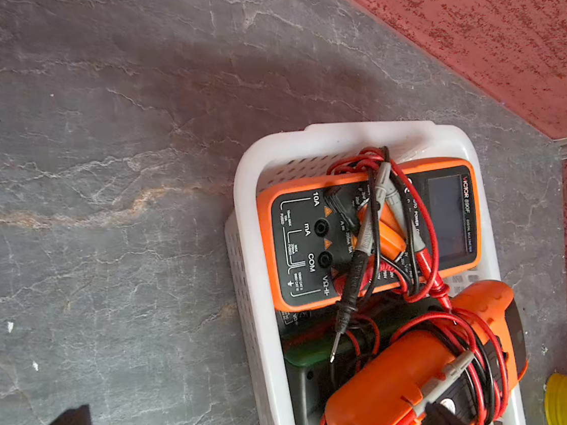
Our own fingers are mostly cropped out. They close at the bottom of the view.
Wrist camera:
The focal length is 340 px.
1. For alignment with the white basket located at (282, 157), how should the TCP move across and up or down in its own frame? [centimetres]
1.8 to the right / 3.0 up
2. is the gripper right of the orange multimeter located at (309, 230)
No
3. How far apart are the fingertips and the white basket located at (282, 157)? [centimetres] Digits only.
15.0
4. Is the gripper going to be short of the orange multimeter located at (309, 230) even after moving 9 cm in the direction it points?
Yes
